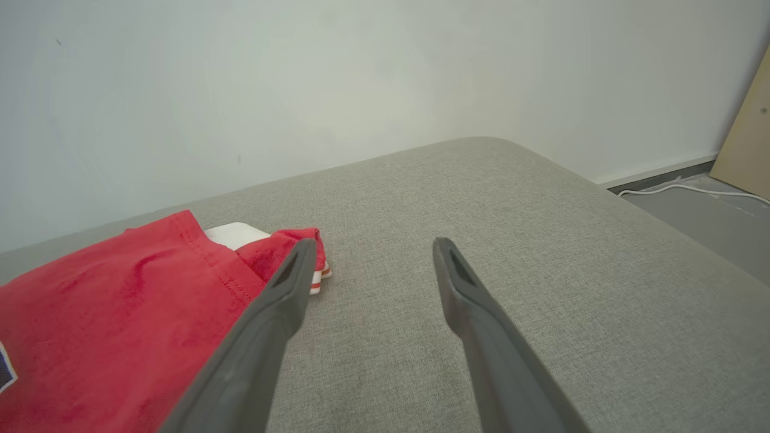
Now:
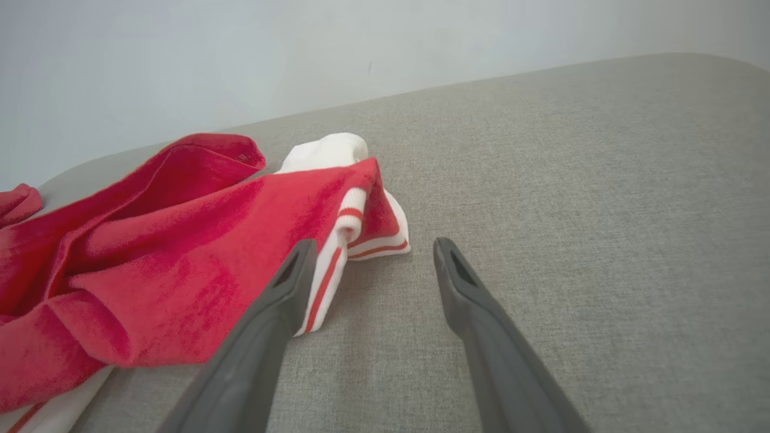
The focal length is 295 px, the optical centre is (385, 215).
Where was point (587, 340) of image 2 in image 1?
[340, 380]
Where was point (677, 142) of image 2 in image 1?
[434, 214]
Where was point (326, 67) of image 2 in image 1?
[195, 161]
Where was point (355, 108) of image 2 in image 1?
[212, 203]
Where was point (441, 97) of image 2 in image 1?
[287, 188]
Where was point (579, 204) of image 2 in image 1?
[357, 273]
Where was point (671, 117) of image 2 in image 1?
[437, 194]
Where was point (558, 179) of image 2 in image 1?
[349, 254]
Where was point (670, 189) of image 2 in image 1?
[419, 251]
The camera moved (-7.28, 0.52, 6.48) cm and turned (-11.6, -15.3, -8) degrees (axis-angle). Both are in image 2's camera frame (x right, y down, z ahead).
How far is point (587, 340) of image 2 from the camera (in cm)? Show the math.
Same point in image 1: (340, 380)
Lens distortion: small
With the camera's turn undone = (340, 380) rotated by (11.6, 15.3, 8) degrees = (403, 305)
Shift in x = 403 - 587 = -184 px
Pixels from centre = 403 - 385 = 18 px
Depth = (focal length * move right - pixels from centre * move ahead) / shift = (295 * (-7.28) - 18 * 6.48) / (-184) = (-2147.6 - 116.64) / (-184) = -2264.24 / (-184) = 12.3 cm
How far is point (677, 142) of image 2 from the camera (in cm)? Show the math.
Same point in image 1: (434, 214)
Lens distortion: too large to triangulate
Depth ~ 18.9 cm
